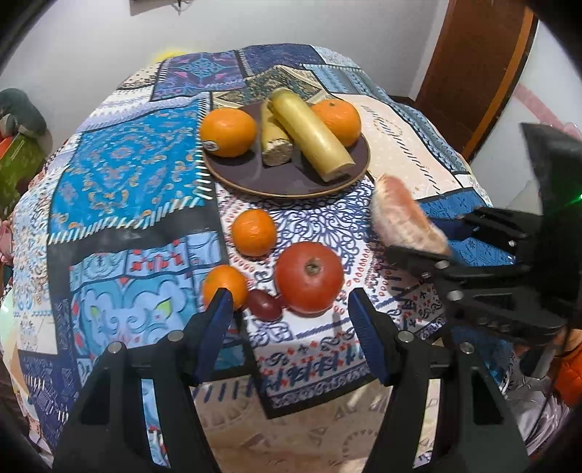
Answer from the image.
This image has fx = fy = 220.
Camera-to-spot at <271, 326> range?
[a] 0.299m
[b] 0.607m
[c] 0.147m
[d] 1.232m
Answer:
[c]
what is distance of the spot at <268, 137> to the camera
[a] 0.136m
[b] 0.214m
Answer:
[b]
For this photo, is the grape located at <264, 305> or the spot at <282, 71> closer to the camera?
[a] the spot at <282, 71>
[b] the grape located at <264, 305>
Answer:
[b]
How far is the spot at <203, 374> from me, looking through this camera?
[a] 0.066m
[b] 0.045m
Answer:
[a]
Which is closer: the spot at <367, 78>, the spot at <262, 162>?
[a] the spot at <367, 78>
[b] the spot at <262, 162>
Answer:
[b]
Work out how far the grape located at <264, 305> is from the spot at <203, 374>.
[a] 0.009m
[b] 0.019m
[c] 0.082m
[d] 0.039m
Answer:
[c]
